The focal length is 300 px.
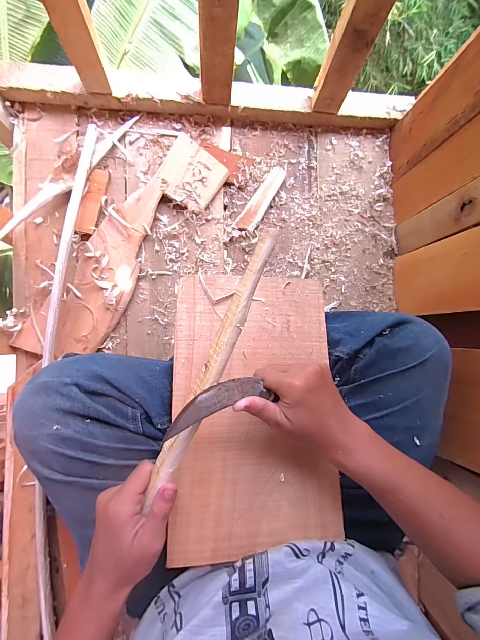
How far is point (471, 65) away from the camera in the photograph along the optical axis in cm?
41.3

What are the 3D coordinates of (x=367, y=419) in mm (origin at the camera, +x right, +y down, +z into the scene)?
(161, 127, 385)

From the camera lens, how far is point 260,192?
57.6cm

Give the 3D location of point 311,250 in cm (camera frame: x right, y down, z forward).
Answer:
(13.8, -13.4, 58.5)

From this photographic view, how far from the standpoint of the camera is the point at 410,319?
40.2cm

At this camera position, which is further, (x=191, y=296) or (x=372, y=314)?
(x=372, y=314)

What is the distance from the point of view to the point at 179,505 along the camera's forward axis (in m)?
0.329

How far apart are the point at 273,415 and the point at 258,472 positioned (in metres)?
0.110

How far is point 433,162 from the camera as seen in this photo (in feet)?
1.605

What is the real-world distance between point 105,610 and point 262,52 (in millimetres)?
2315

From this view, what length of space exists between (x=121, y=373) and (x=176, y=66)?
4.153ft

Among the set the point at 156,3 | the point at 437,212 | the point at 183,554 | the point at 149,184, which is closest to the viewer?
the point at 183,554

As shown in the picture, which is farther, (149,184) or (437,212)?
(149,184)

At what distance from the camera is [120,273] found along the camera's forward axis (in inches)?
21.07

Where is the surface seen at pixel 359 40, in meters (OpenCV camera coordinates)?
(0.172, -0.403, 0.437)

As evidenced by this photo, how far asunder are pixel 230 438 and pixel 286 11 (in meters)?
1.670

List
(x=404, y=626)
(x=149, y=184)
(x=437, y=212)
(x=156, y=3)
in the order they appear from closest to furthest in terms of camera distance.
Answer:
(x=404, y=626) < (x=437, y=212) < (x=149, y=184) < (x=156, y=3)

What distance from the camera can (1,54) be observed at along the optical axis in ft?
3.478

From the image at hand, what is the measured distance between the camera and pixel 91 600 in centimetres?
26.9

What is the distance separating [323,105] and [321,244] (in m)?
0.246

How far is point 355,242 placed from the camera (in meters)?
0.591

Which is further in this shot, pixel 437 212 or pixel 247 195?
pixel 247 195

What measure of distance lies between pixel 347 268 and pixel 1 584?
78.7 cm
